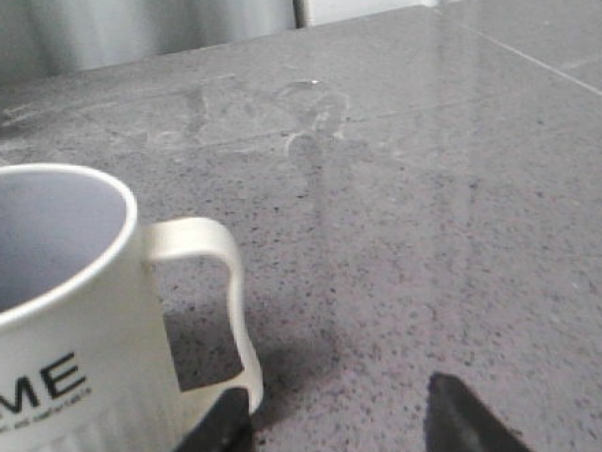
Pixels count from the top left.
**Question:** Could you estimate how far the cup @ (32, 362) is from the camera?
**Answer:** Roughly 15.9 cm.

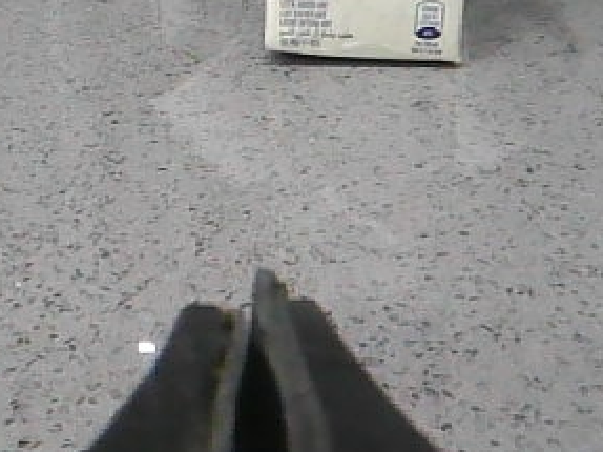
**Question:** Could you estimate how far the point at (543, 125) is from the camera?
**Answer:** Roughly 34.7 cm.

